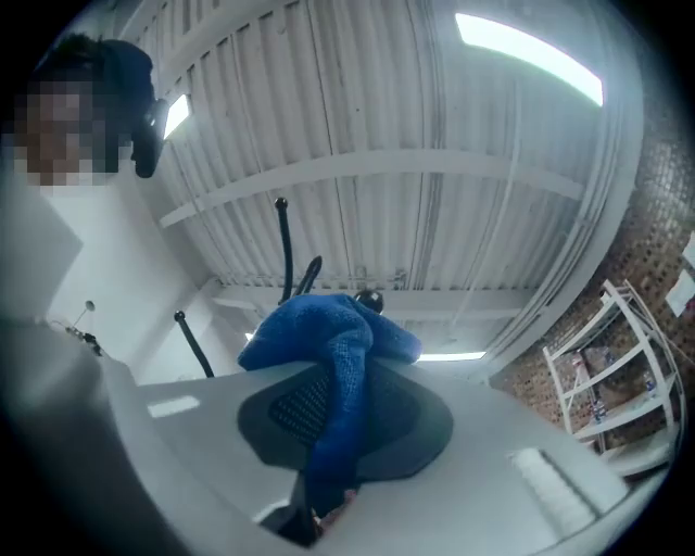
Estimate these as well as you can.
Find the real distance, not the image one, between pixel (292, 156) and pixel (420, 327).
2.95 m.
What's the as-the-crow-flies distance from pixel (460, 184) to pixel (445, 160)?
0.46 m.
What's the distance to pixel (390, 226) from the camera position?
1.61 m.
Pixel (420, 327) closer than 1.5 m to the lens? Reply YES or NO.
NO.
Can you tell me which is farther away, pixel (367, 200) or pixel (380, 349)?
Pixel (367, 200).
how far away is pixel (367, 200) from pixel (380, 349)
1.58 m.
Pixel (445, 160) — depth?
0.91 m.
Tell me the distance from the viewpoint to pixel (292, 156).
1.28 m.
